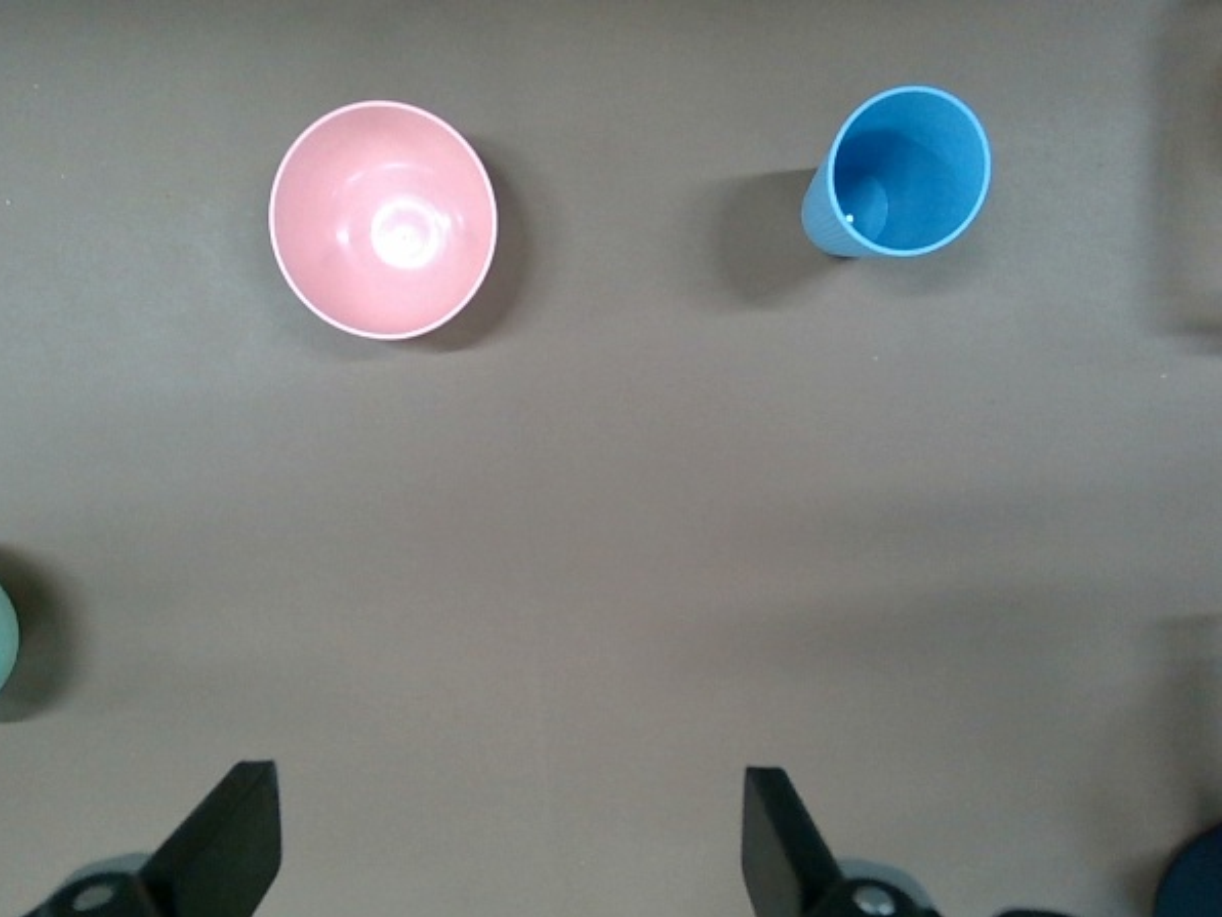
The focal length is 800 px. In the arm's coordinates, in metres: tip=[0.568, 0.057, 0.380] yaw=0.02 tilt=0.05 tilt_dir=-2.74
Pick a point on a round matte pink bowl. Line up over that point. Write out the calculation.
Round matte pink bowl: pixel (382, 200)
Where the gripper would land: (573, 509)
Gap right in the picture ≈ -0.118 m
Gap up in the picture ≈ 0.201 m
Picture right, in the arm's axes = (cos(yaw), sin(yaw)) = (cos(0.02), sin(0.02)) = (1.000, 0.020)
Picture up, in the arm's axes = (-sin(yaw), cos(yaw)) = (-0.020, 1.000)
Move = gap right * picture right + gap up * picture up = -0.118 * (1.000, 0.020) + 0.201 * (-0.020, 1.000) = (-0.122, 0.199) m
Target = tip + move = (0.568, 0.057) + (-0.122, 0.199) = (0.446, 0.256) m
Length of the move = sqrt((-0.122)^2 + 0.199^2) = 0.233 m
Lined up before moving (within 0.02 m)? 0.233 >= 0.02, so no
